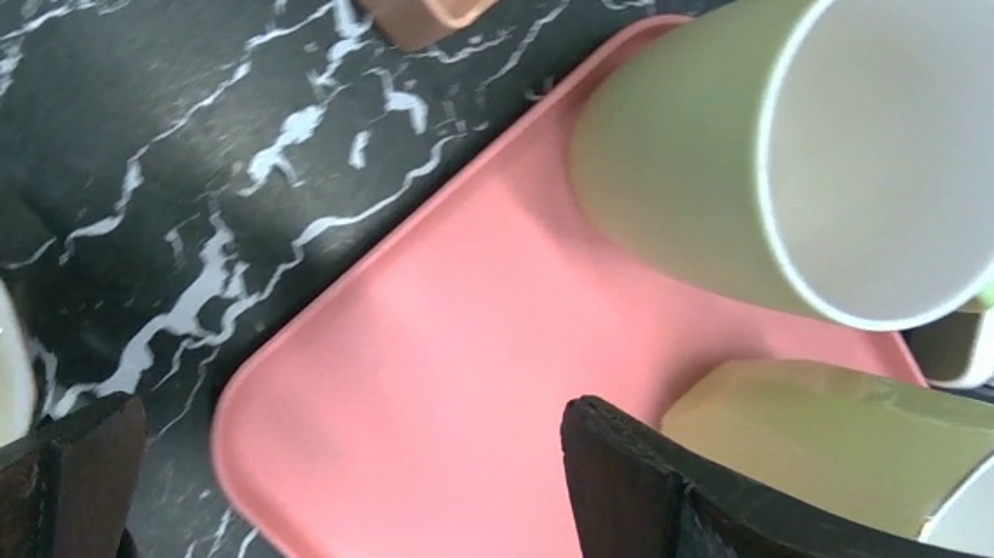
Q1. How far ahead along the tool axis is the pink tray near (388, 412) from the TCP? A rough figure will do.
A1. About 2 inches along the axis.

